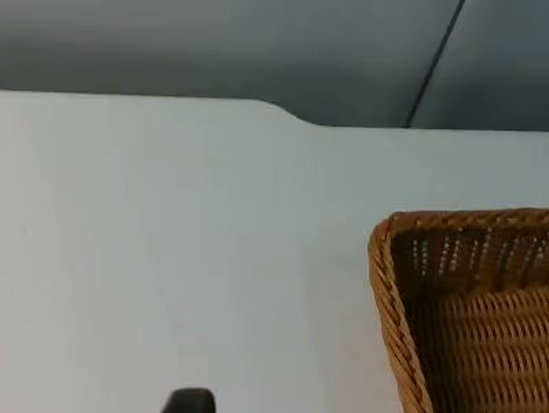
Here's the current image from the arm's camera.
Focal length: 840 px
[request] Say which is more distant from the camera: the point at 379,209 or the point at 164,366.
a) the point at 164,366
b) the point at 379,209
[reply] b)
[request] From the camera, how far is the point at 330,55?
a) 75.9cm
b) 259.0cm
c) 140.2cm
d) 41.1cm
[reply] a)
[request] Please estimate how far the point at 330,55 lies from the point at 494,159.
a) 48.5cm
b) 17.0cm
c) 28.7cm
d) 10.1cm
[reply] b)
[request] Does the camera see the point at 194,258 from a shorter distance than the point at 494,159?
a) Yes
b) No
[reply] a)
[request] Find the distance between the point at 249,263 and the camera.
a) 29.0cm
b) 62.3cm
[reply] b)
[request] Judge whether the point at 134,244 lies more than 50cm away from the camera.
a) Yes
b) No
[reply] a)
